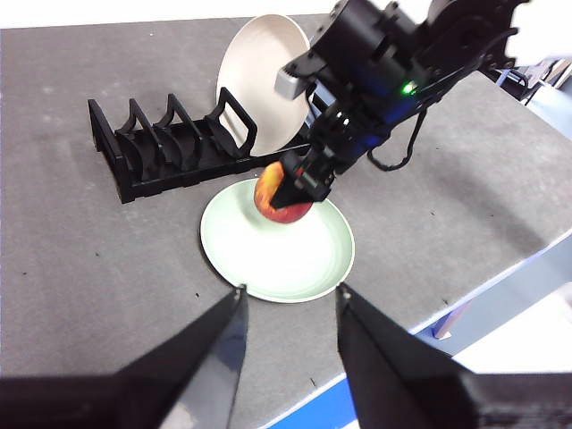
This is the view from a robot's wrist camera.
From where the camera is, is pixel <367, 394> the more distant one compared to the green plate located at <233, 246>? no
